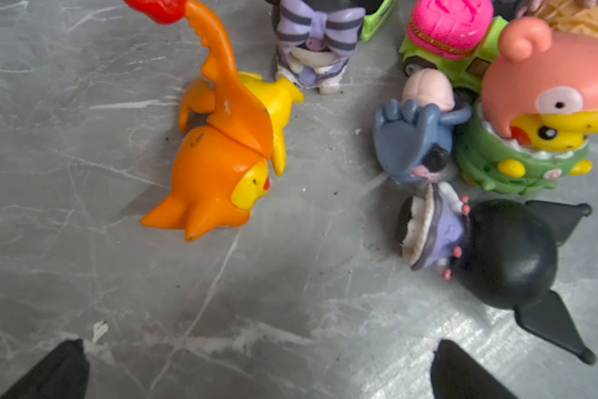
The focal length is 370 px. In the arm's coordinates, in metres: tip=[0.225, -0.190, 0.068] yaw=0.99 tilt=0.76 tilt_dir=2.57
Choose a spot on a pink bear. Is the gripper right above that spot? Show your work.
Pink bear: pixel (560, 79)
Where the gripper would land: (255, 329)
Offset right in the image: about 0.095 m
Offset up in the image: about 0.074 m
Image right, in the arm's axes = (cos(yaw), sin(yaw)) = (cos(0.99), sin(0.99)) = (0.549, 0.836)
Image up, in the arm's axes = (-sin(yaw), cos(yaw)) = (-0.836, 0.549)
Move = offset right * image right + offset up * image up = 0.095 * (0.549, 0.836) + 0.074 * (-0.836, 0.549) = (-0.010, 0.120) m
Goal = tip + move = (0.225, -0.190) + (-0.010, 0.120) = (0.215, -0.070) m
Length of the move = sqrt((-0.010)^2 + 0.120^2) = 0.120 m
Lined up (within 0.02 m)? 0.120 >= 0.02, so no
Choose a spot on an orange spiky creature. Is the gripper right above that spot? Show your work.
Orange spiky creature: pixel (217, 147)
Where the gripper would land: (255, 329)
Offset right in the image: about -0.013 m
Offset up in the image: about 0.061 m
Image right, in the arm's axes = (cos(yaw), sin(yaw)) = (cos(0.99), sin(0.99)) = (0.549, 0.836)
Image up, in the arm's axes = (-sin(yaw), cos(yaw)) = (-0.836, 0.549)
Move = offset right * image right + offset up * image up = -0.013 * (0.549, 0.836) + 0.061 * (-0.836, 0.549) = (-0.058, 0.023) m
Goal = tip + move = (0.225, -0.190) + (-0.058, 0.023) = (0.167, -0.167) m
Length of the move = sqrt((-0.058)^2 + 0.023^2) = 0.062 m
Lined up (within 0.02 m)? 0.062 >= 0.02, so no
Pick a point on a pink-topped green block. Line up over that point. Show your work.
Pink-topped green block: pixel (451, 16)
Where the gripper would land: (255, 329)
Offset right in the image: about 0.079 m
Offset up in the image: about 0.111 m
Image right, in the arm's axes = (cos(yaw), sin(yaw)) = (cos(0.99), sin(0.99)) = (0.549, 0.836)
Image up, in the arm's axes = (-sin(yaw), cos(yaw)) = (-0.836, 0.549)
Move = offset right * image right + offset up * image up = 0.079 * (0.549, 0.836) + 0.111 * (-0.836, 0.549) = (-0.049, 0.127) m
Goal = tip + move = (0.225, -0.190) + (-0.049, 0.127) = (0.176, -0.063) m
Length of the move = sqrt((-0.049)^2 + 0.127^2) = 0.136 m
Lined up before moving (within 0.02 m)? 0.136 >= 0.02, so no
